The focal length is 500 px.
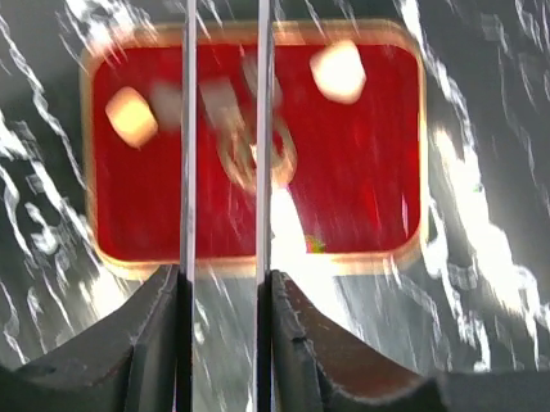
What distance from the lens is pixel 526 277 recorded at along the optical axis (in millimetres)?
401

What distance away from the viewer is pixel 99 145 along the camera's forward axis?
356 millimetres

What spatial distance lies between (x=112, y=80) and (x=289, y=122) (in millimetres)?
134

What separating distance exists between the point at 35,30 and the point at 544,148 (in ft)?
1.295

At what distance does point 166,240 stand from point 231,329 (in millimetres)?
83

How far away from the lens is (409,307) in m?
0.390

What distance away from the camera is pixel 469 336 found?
0.396 meters

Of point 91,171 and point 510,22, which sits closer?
point 91,171

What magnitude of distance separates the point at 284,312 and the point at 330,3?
1.075ft

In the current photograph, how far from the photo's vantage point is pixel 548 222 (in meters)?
0.402

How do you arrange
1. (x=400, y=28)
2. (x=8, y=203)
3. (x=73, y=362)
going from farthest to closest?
(x=400, y=28) → (x=8, y=203) → (x=73, y=362)

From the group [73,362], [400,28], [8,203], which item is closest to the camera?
[73,362]

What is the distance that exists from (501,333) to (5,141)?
0.404 m

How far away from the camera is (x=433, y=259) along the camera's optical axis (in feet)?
1.286

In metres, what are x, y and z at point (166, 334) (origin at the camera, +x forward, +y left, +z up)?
(0.092, 0.020, -0.024)

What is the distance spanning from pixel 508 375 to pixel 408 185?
0.359 m

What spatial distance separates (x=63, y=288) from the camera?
36.0 centimetres

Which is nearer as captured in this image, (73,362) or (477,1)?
(73,362)

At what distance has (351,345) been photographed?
90mm

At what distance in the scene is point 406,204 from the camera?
384mm

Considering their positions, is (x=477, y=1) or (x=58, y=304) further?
(x=477, y=1)

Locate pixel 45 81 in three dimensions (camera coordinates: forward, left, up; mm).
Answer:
(358, 170, 92)

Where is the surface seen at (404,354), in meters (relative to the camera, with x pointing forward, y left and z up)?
(0.390, -0.098, -0.115)
